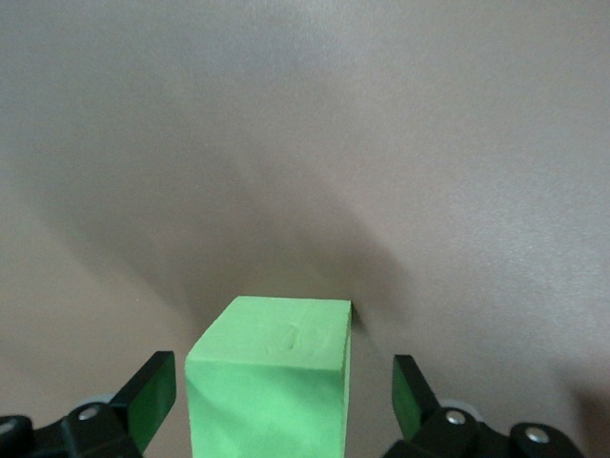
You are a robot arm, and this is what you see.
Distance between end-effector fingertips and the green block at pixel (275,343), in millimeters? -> 33
